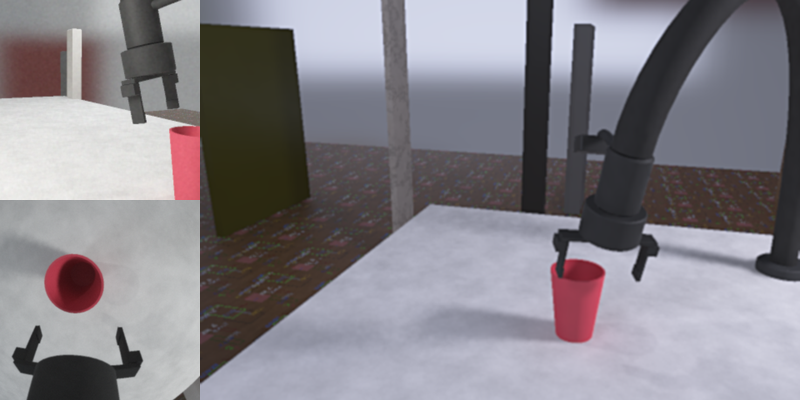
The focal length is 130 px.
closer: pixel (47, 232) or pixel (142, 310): pixel (47, 232)
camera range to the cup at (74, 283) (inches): 9.8
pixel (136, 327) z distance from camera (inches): 11.5
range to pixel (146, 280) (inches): 10.1
